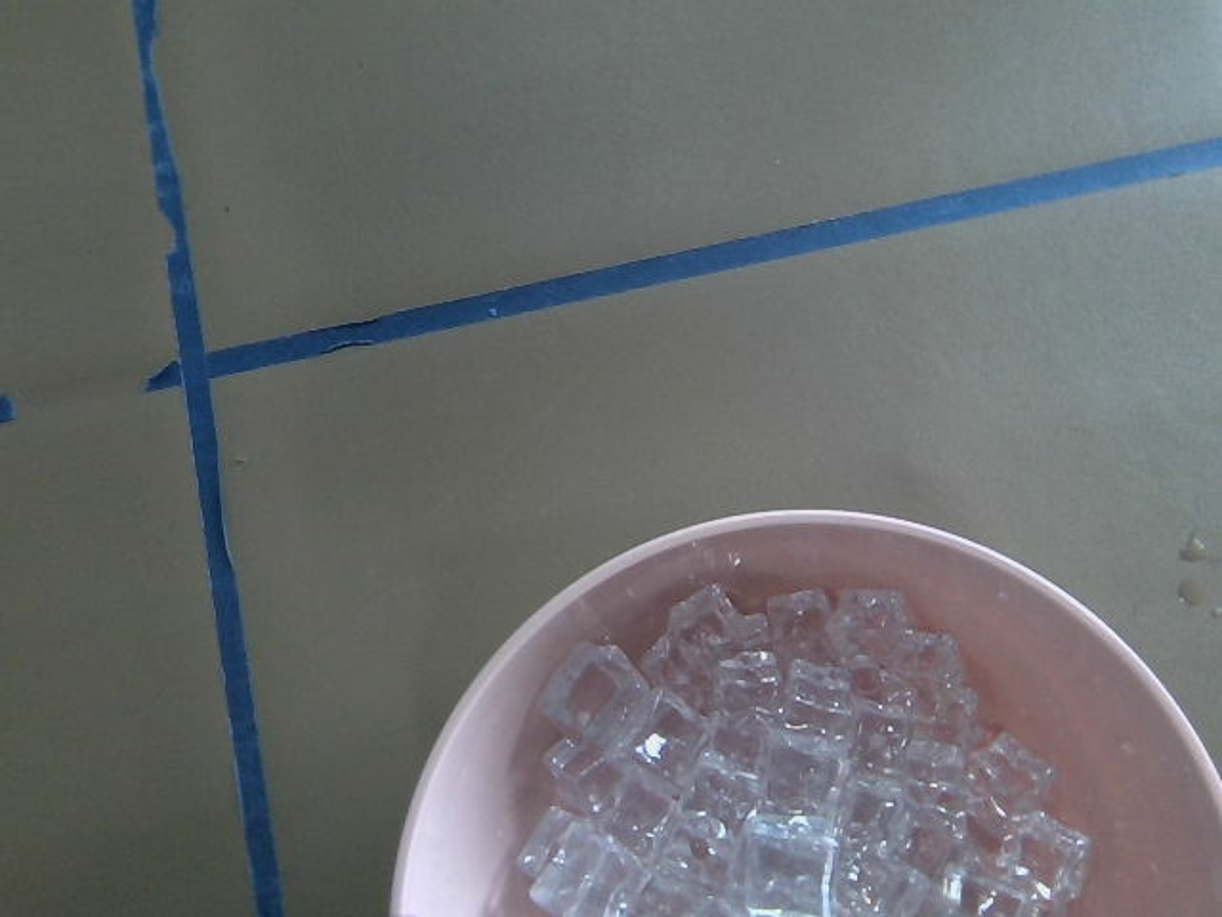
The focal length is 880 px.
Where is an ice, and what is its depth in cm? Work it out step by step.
Position in the image: (596, 686)
Edges: (559, 728), (622, 654)
Size in pixels = sqrt((622 - 559)^2 + (728 - 654)^2) = 97 px
Real size ≈ 3.0 cm
Distance = focal length * real size / size in pixels = 880 * 3.0 / 97 = 27.2 cm
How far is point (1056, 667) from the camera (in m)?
0.233
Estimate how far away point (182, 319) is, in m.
0.333
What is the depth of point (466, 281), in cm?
32.8
